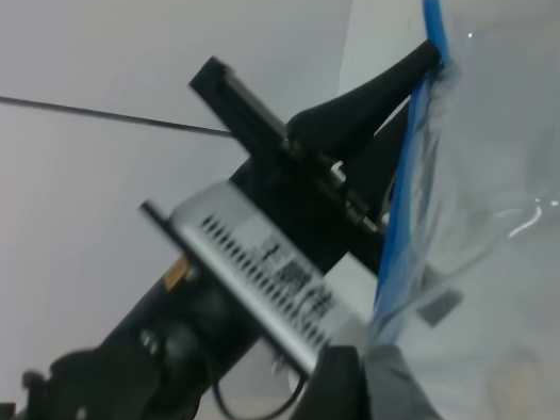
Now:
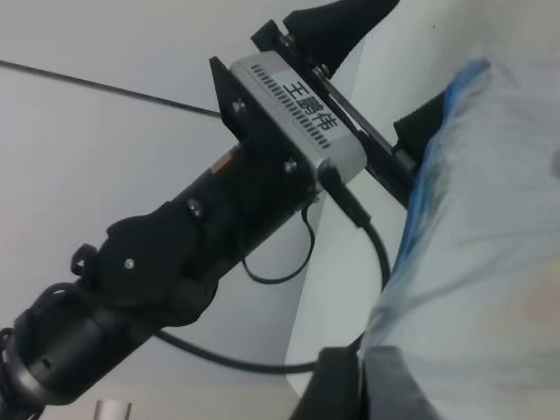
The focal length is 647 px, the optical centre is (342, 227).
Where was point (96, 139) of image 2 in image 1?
[80, 164]
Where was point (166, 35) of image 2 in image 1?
[143, 55]
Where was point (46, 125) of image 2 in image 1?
[29, 154]
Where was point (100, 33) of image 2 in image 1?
[75, 58]
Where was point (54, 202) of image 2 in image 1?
[44, 230]
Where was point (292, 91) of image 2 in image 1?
moved
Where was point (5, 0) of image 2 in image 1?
out of view
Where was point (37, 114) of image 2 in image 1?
[19, 144]
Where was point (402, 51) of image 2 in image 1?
[382, 54]
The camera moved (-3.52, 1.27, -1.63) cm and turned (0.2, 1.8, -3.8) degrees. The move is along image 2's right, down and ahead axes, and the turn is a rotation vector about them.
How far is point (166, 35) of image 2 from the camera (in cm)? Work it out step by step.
Match in image 1: (143, 55)
Lens distortion: small
Corrected for the turn = (143, 55) rotated by (-0.2, -1.8, 3.8) degrees = (133, 42)
Shift in x = 133 − 166 = -33 px
Pixels from centre = 133 − 342 = -209 px
Depth = (focal length × move right − pixels from centre × move ahead) ÷ shift = (647 × (-3.52) − (-209) × (-1.63)) ÷ (-33) = (-2277.44 − 340.67) ÷ (-33) = -2618.11 ÷ (-33) = 79.3 cm
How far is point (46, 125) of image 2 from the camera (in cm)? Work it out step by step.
Match in image 1: (29, 154)
Lens distortion: small
Corrected for the turn = (29, 154) rotated by (-0.2, -1.8, 3.8) degrees = (9, 134)
Shift in x = 9 − 46 = -37 px
Pixels from centre = 9 − 342 = -333 px
Depth = (focal length × move right − pixels from centre × move ahead) ÷ shift = (647 × (-3.52) − (-333) × (-1.63)) ÷ (-37) = (-2277.44 − 542.79) ÷ (-37) = -2820.23 ÷ (-37) = 76.2 cm
